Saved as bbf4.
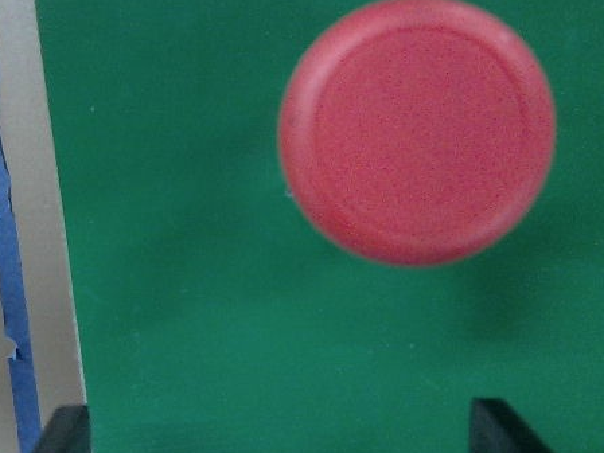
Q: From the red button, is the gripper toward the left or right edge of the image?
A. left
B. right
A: A.
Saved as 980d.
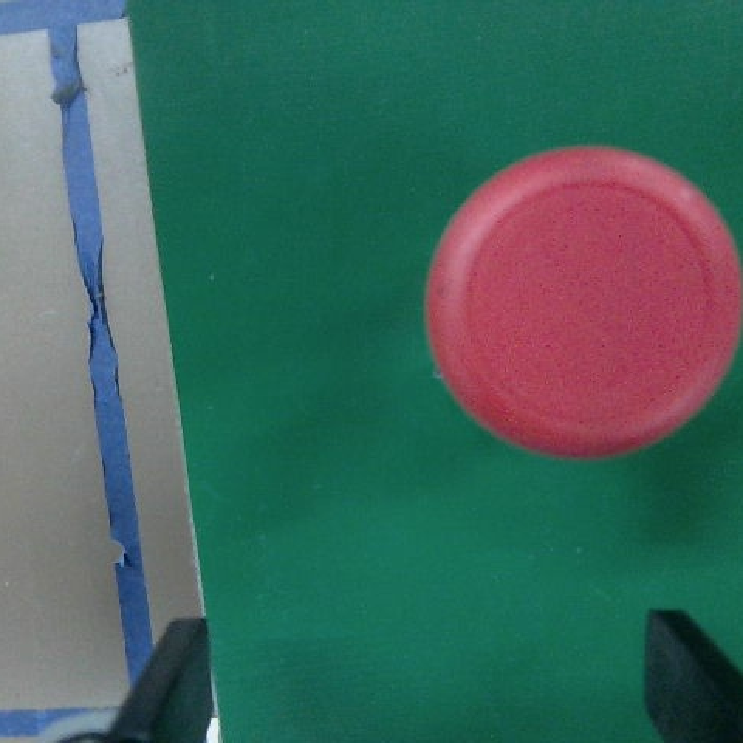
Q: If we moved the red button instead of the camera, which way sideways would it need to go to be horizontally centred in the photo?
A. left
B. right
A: A.
